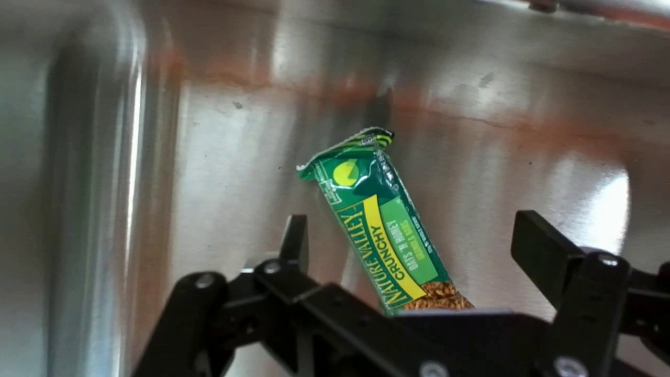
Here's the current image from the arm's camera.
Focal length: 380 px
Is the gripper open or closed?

The gripper is open, with a wide gap between its fingers.

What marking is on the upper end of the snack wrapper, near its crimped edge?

There is a round, bright yellow-green spot near that end.

what is distance of the granola bar @ 385,230 to the camera
(Unit: cm) Roughly is fine.

Around 21 centimetres.

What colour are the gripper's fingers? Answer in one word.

Black

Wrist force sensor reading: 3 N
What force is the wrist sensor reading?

3 N

